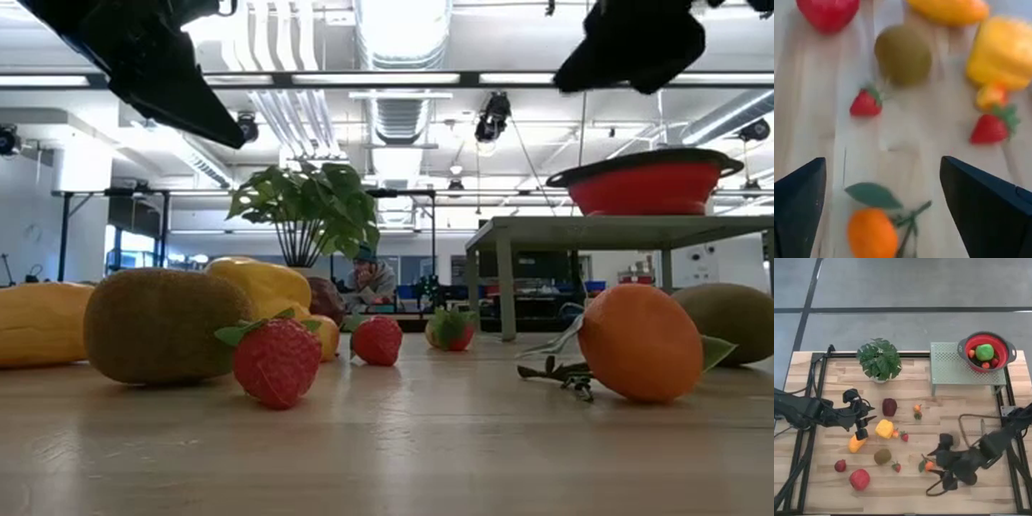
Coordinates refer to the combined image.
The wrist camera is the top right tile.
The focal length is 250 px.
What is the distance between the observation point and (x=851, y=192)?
20.8cm

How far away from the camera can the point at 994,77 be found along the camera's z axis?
0.287 metres

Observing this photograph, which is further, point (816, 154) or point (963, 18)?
point (963, 18)

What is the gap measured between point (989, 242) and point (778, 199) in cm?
6.3

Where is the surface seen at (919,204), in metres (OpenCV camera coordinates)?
(0.015, 0.070, 0.236)

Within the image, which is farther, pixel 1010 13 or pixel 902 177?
pixel 1010 13

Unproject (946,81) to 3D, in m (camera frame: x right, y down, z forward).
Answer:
(0.052, -0.059, 0.318)

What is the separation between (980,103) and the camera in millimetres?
291

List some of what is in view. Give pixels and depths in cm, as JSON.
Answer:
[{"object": "orange", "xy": [872, 236], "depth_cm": 18.1}]

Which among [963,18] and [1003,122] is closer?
[1003,122]

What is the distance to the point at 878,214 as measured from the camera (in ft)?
0.626

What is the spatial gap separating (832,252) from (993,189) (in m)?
0.174

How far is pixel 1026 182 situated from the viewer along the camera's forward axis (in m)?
0.265

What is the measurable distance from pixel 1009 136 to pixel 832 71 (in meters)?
0.211

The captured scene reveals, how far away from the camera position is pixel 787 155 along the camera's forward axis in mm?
237

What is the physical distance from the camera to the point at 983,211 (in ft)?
0.262

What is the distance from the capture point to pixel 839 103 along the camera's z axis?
0.912 ft

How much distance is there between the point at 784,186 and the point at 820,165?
0.023 meters
